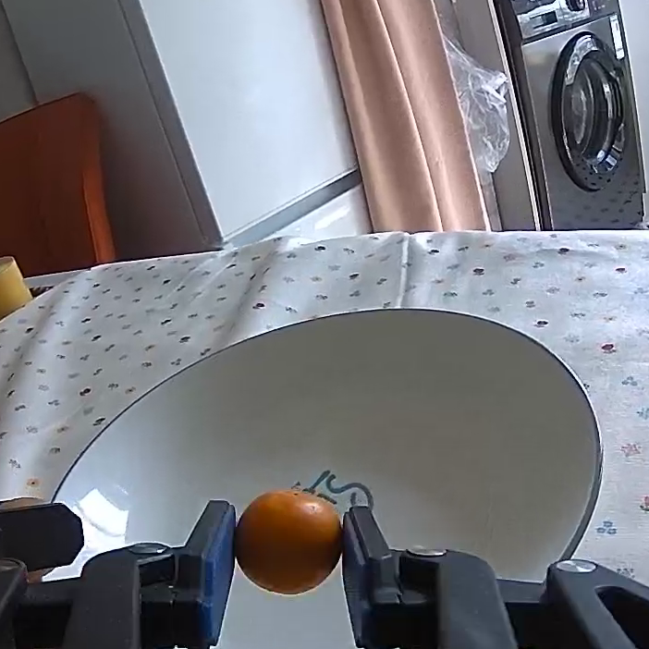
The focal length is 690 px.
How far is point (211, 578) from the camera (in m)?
0.102
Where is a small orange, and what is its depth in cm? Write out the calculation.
Position in the image: (285, 529)
Edges: (288, 489), (288, 593)
Apparent size = 593 - 489 = 104 px
Actual size ≈ 2.1 cm
Depth = focal length × actual size / apparent size = 690 × 2.1 / 104 = 13.9 cm
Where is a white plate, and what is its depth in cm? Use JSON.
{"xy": [445, 421], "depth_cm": 27.7}
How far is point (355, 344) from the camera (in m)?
0.318
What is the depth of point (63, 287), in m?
0.609
